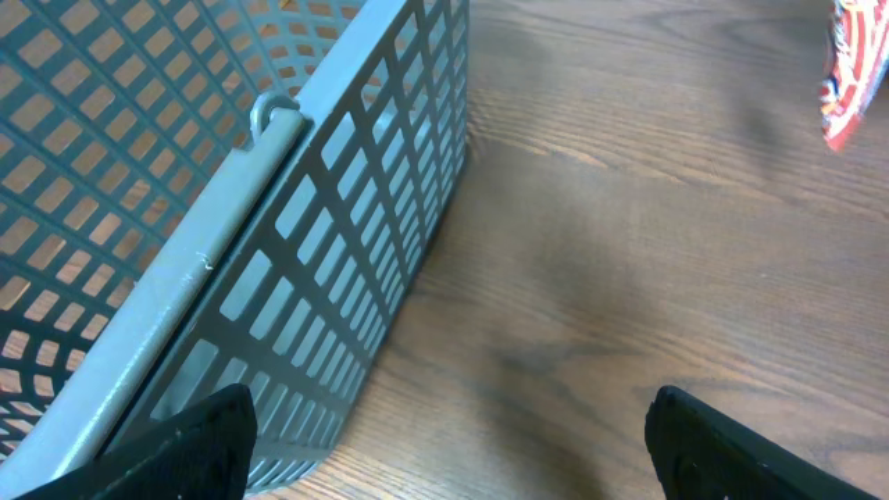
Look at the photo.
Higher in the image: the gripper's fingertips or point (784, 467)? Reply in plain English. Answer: The gripper's fingertips are higher in the image.
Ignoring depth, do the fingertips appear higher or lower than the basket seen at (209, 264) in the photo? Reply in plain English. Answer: In the photo, the fingertips appear lower than the basket seen at (209, 264).
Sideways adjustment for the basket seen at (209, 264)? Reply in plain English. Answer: Around 61 millimetres to the left.
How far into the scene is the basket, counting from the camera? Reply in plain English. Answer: It's roughly 117 millimetres from the lens.
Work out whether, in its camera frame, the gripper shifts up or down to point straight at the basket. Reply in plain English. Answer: Up in the wrist-cam view.
